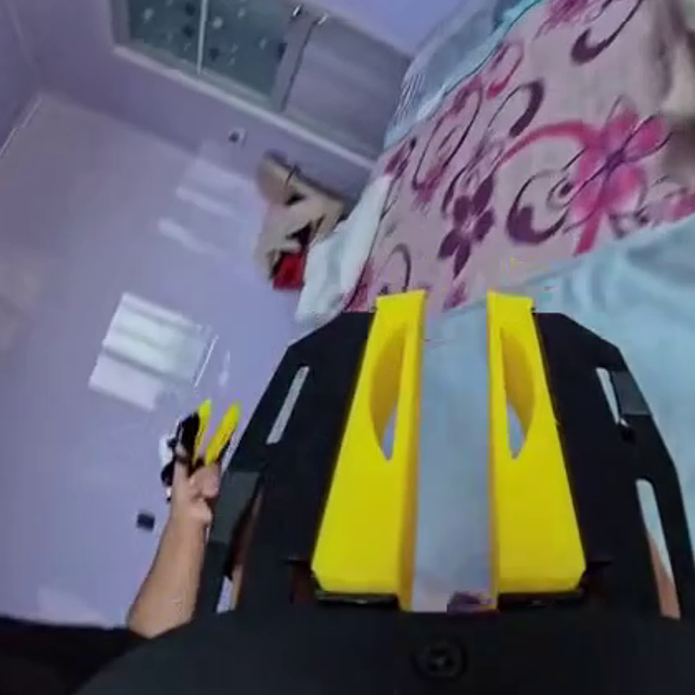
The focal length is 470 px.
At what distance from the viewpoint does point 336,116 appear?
2211mm

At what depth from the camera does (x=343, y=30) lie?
1.620 meters

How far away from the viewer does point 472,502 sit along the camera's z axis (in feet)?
1.296

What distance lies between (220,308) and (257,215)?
0.688 metres

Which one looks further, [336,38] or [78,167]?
[78,167]

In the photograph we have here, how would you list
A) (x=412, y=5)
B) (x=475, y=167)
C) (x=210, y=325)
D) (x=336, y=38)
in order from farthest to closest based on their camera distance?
(x=210, y=325) → (x=336, y=38) → (x=412, y=5) → (x=475, y=167)

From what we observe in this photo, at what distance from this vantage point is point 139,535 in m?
2.837

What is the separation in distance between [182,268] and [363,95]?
1705 mm

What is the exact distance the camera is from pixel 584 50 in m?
0.462

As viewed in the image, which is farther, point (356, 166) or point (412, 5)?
point (356, 166)

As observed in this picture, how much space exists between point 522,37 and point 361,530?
873 mm

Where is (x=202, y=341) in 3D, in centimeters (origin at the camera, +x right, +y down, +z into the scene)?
(-96.1, -2.7, 307.3)

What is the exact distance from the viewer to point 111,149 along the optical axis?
2926mm

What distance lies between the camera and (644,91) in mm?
333

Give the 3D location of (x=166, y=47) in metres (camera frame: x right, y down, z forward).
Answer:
(-1.015, -1.491, 2.060)

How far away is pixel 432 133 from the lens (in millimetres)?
988

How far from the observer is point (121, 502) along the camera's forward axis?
283.7cm

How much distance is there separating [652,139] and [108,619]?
11.914 ft

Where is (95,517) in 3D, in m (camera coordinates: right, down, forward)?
(-1.658, 1.092, 2.772)

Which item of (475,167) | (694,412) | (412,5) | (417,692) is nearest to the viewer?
(417,692)

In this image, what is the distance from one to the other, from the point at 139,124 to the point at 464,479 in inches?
130.90

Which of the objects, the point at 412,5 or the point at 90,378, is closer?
the point at 412,5

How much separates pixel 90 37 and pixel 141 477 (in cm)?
260.8
